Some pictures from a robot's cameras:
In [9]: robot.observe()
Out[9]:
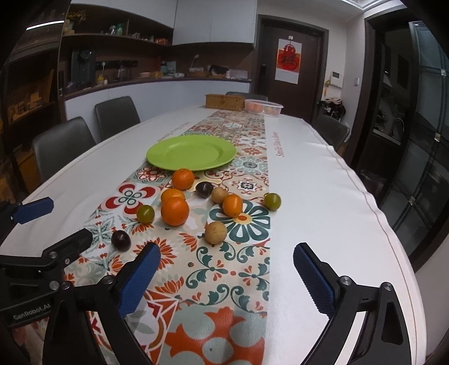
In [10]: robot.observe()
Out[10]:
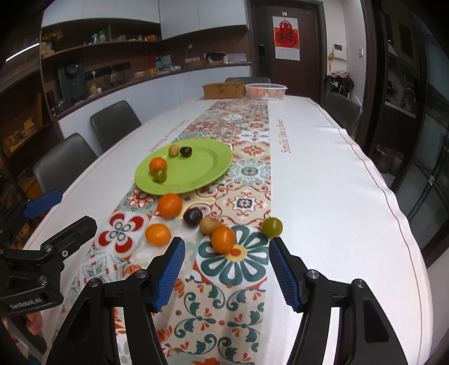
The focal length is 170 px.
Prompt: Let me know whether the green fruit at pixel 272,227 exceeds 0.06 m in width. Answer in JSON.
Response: {"result": false}

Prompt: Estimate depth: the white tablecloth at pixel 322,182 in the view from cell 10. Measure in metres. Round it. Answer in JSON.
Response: {"result_m": 0.30}

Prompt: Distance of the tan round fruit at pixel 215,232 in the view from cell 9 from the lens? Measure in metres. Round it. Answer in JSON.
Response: {"result_m": 0.20}

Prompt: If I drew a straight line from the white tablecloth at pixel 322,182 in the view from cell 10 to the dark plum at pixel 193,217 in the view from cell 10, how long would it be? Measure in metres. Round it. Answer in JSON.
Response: {"result_m": 0.25}

